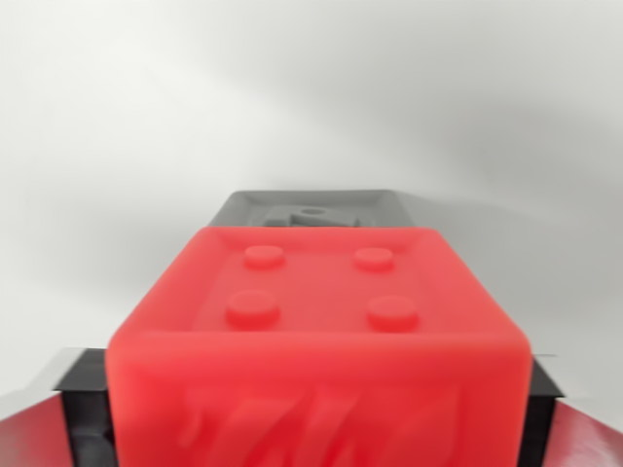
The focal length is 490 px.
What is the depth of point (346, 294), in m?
0.084
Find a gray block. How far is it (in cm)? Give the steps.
Pixel: (256, 209)
Edges: (221, 208), (404, 208)
Size in pixels = 404 - 221 = 183 px
Physical size ≈ 6.0 cm
Distance from the camera = focal length · physical size / size in pixels = 490 · 6.0 / 183 = 16.1 cm
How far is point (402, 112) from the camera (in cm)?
15.8
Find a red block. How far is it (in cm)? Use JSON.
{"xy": [321, 345], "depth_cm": 7.0}
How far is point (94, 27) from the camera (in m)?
0.152
